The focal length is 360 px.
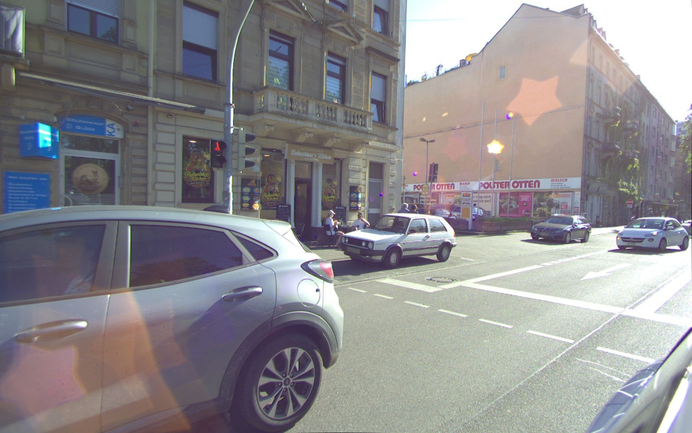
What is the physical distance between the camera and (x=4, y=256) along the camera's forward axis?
1.77 m

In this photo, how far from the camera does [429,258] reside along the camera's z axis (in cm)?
1125

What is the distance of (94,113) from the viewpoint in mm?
8840

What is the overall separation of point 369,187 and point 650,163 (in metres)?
56.5

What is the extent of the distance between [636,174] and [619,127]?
9.58 m

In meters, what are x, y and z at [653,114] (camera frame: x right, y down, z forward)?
(45.03, -13.62, 51.61)

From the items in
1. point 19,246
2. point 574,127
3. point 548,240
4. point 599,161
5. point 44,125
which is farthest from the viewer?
point 599,161

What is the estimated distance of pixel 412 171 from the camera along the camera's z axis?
168 feet

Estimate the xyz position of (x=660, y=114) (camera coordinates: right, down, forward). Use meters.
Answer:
(48.21, -14.16, 53.97)

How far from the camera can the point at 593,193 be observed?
35.2 meters

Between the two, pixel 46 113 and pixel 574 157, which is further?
pixel 574 157

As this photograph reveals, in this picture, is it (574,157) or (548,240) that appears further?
(574,157)

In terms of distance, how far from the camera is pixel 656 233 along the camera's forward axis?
15.6 meters

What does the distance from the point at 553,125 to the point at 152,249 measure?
40557 millimetres

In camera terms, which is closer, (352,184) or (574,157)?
(352,184)

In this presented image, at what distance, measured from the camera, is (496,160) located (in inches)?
1587

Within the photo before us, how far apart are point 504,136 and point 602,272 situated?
3338cm

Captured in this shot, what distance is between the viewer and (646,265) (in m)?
10.9

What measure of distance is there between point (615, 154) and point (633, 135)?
888cm

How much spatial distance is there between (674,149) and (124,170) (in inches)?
3398

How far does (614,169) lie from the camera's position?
39.5 metres

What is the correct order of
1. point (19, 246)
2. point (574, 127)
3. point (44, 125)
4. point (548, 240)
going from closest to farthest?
1. point (19, 246)
2. point (44, 125)
3. point (548, 240)
4. point (574, 127)

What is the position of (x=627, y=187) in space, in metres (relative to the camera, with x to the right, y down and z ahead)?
(33.37, -2.77, 41.71)
